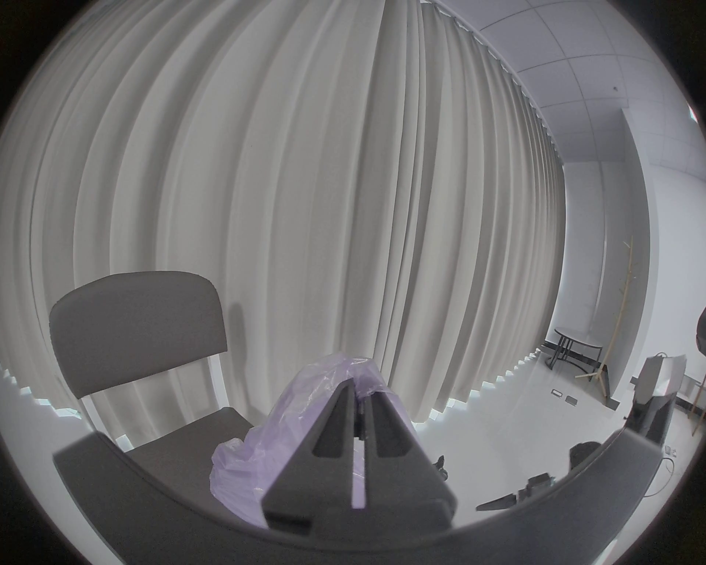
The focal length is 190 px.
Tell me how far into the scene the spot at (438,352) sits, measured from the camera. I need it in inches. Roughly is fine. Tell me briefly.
The spot at (438,352) has a depth from the camera of 33 in.
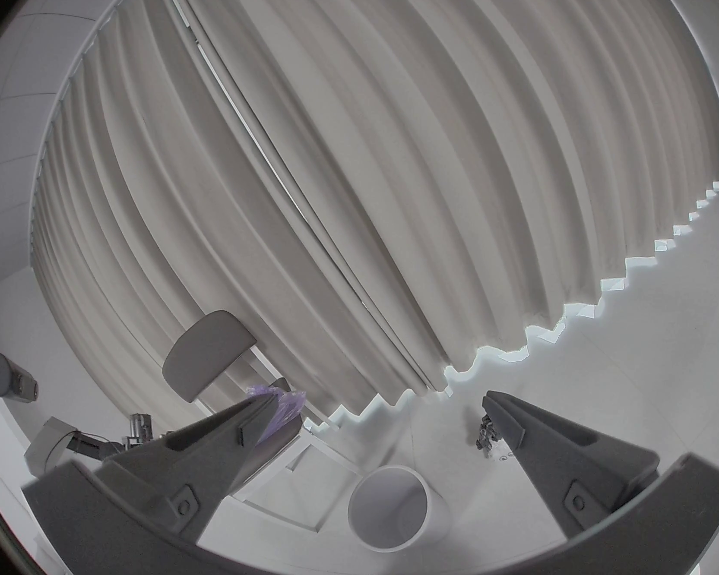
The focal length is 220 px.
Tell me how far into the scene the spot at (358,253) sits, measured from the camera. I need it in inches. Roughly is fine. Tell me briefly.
The spot at (358,253) has a depth from the camera of 26 in.
